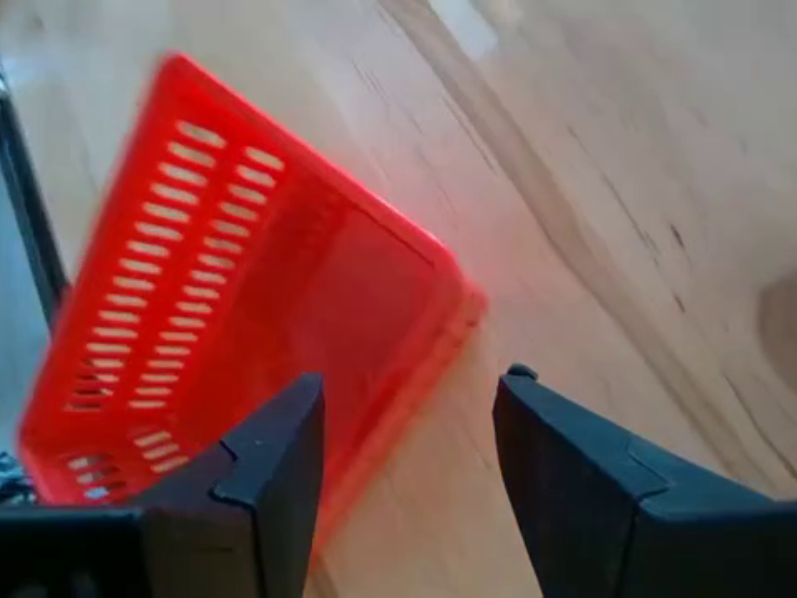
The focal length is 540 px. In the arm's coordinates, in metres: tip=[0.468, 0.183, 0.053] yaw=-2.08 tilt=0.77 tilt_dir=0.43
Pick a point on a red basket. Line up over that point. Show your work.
Red basket: pixel (261, 279)
Going straight down, the gripper lands at: (504, 380)
Offset right in the image: about -0.073 m
Offset up in the image: about 0.029 m
Image right, in the arm's axes = (cos(yaw), sin(yaw)) = (cos(-2.08), sin(-2.08)) = (-0.487, -0.873)
Image up, in the arm's axes = (-sin(yaw), cos(yaw)) = (0.873, -0.487)
Move = offset right * image right + offset up * image up = -0.073 * (-0.487, -0.873) + 0.029 * (0.873, -0.487) = (0.061, 0.050) m
Target = tip + move = (0.468, 0.183) + (0.061, 0.050) = (0.529, 0.233) m
Length of the move = sqrt(0.061^2 + 0.050^2) = 0.079 m
Lined up before the move (within 0.02 m)? 0.079 >= 0.02, so no
